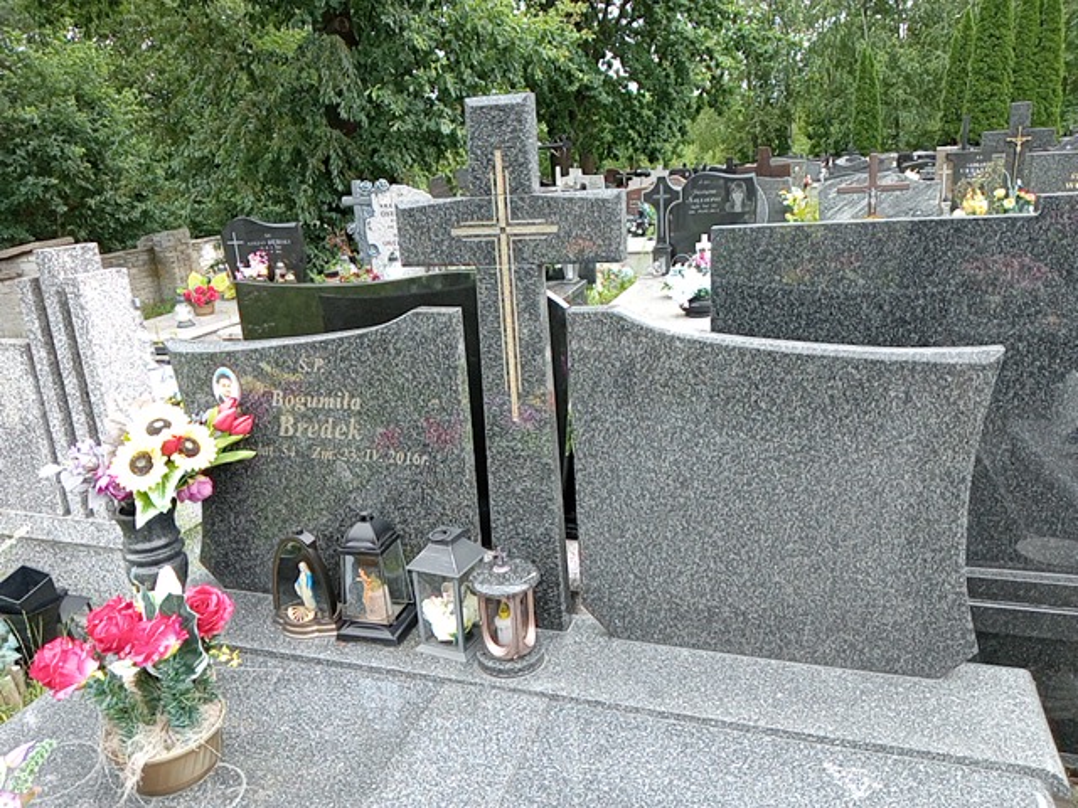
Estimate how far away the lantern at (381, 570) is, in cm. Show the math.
Opposite edges: (378, 515), (376, 643)
Real size ≈ 29.5 cm
Size in pixels = sqrt((378 - 376)^2 + (643 - 515)^2) = 128 px
Focal length ≈ 870 px
Distance = focal length * real size / size in pixels = 870 * 29.5 / 128 = 200.5 cm
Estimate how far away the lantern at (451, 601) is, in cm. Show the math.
Opposite edges: (453, 526), (435, 655)
Real size ≈ 29.0 cm
Size in pixels = sqrt((453 - 435)^2 + (655 - 526)^2) = 130 px
Distance = focal length * real size / size in pixels = 870 * 29.0 / 130 = 194.1 cm
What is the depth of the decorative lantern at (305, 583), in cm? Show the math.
Opposite edges: (290, 534), (313, 637)
Real size ≈ 24.7 cm
Size in pixels = sqrt((313 - 290)^2 + (637 - 534)^2) = 106 px
Distance = focal length * real size / size in pixels = 870 * 24.7 / 106 = 202.7 cm
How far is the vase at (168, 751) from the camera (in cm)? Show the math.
Opposite edges: (102, 746), (224, 723)
Real size ≈ 23.4 cm
Size in pixels = sqrt((224 - 102)^2 + (746 - 723)^2) = 124 px
Distance = focal length * real size / size in pixels = 870 * 23.4 / 124 = 164.2 cm
